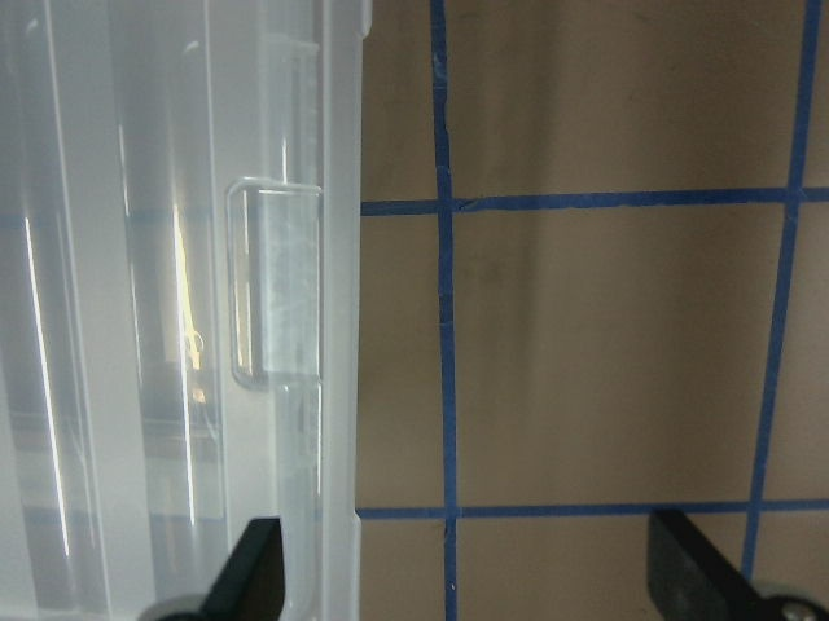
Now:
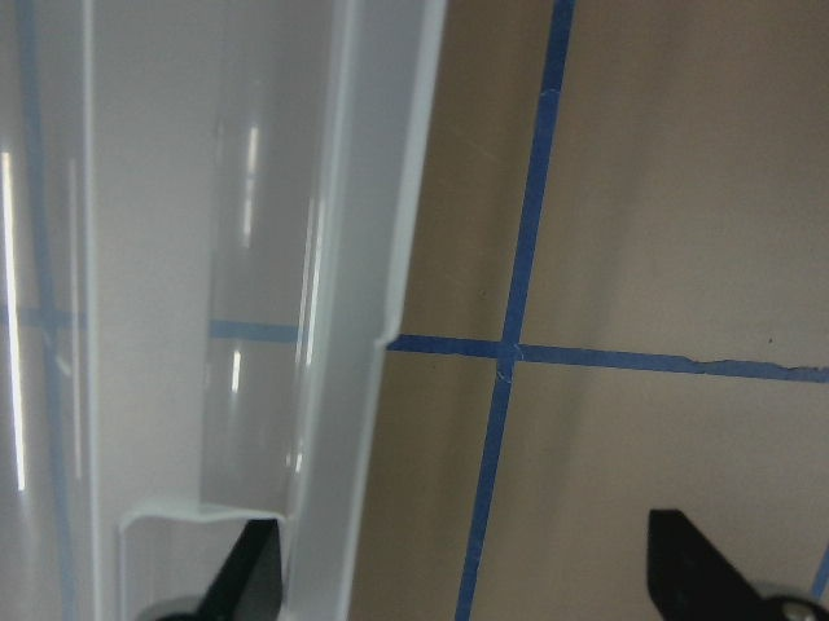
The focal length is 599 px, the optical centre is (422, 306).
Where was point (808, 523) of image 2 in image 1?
out of view
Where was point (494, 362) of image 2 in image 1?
[782, 207]
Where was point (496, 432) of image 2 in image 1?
[786, 269]
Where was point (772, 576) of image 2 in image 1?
out of view
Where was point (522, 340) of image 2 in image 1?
[805, 185]
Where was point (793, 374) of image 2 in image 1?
out of view
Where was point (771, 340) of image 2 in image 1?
out of view
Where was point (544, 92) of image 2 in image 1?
out of view
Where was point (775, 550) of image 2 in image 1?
out of view
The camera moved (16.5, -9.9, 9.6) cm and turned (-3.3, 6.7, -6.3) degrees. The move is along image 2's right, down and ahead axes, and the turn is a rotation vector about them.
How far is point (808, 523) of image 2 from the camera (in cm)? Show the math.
In image 1: out of view, so can't triangulate
Depth by eye ≈ 38.7 cm
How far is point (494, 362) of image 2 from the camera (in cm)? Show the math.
In image 1: (782, 207)
Lens distortion: small
Without the rotation = (782, 207) rotated by (3.3, -6.7, 6.3) degrees = (705, 213)
Parallax in x = 705 - 494 = 211 px
Pixels from centre = 705 - 422 = 283 px
Depth = (focal length × move right - pixels from centre × move ahead) / parallax = (599 × 16.5 - 283 × 9.6) / 211 = (9883.5 - 2716.8) / 211 = 7166.7 / 211 = 34.0 cm
